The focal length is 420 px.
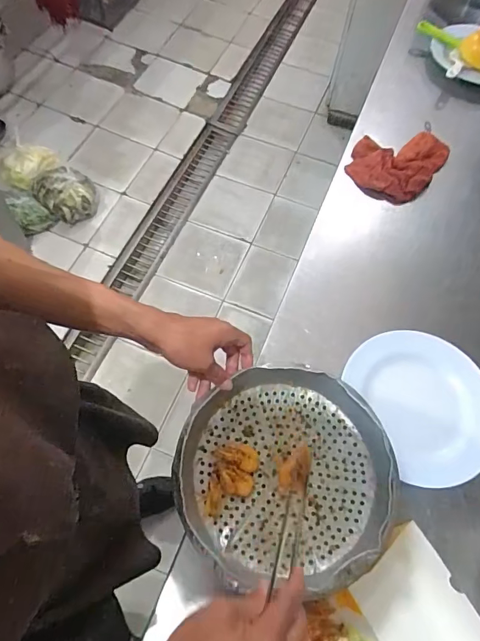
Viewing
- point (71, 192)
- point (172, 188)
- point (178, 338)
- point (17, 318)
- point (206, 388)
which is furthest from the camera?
point (172, 188)

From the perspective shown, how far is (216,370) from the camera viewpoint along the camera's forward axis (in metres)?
0.490

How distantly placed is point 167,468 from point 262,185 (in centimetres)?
130.0

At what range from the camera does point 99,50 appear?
2.193 m

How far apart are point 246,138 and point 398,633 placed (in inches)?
80.95

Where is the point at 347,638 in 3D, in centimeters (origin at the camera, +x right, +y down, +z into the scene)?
(12.1, 35.9, 47.4)

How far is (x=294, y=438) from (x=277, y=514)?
3.63 inches

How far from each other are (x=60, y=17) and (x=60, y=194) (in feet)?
2.618

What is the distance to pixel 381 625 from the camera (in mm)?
466

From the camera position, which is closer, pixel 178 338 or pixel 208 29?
pixel 178 338

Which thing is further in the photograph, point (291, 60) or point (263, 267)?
point (291, 60)

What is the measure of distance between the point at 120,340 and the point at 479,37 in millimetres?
1326

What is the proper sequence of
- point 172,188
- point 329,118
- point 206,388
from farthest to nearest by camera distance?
point 329,118
point 172,188
point 206,388

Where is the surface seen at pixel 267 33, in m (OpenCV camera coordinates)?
(0.156, -1.611, 2.356)

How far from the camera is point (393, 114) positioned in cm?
90.1

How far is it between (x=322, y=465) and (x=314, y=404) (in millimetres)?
75

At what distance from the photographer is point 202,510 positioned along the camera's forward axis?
48.6 cm

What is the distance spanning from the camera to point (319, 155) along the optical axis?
2000mm

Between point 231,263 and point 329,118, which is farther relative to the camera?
point 329,118

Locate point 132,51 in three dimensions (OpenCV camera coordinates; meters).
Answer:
(-0.556, -1.392, 2.173)

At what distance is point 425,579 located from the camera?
48.8 cm

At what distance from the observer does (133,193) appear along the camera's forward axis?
1818 mm

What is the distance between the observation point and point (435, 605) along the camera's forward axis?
47.5 cm
